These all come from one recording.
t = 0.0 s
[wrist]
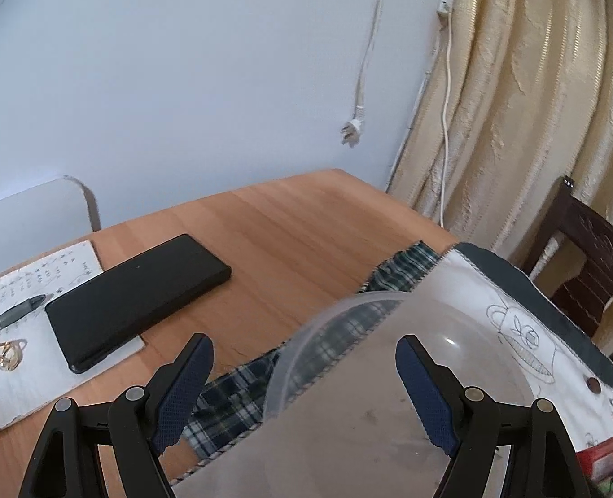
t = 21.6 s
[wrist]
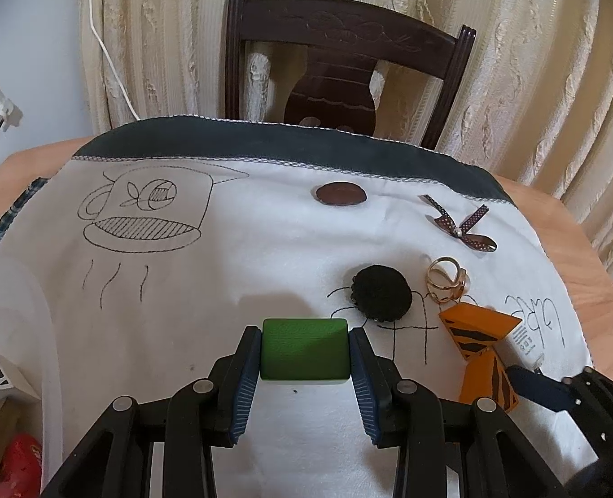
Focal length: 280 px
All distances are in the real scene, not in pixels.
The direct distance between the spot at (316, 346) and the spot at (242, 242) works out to 10.7 cm.
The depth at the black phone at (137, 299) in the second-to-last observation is 18.2 cm.
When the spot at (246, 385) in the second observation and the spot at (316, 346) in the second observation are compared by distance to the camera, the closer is the spot at (246, 385) in the second observation.
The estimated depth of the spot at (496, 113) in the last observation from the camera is 47.2 cm.
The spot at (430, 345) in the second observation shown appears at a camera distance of 16.1 cm.
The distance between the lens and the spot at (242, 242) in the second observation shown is 19.5 cm.
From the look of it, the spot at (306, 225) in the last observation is 21.3 cm from the camera.
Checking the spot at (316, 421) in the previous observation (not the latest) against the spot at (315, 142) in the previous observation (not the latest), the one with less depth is the spot at (316, 421) in the previous observation (not the latest).
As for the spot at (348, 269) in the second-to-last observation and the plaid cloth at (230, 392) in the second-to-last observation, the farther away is the spot at (348, 269) in the second-to-last observation.
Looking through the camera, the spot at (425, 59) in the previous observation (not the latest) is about 56.5 cm away.
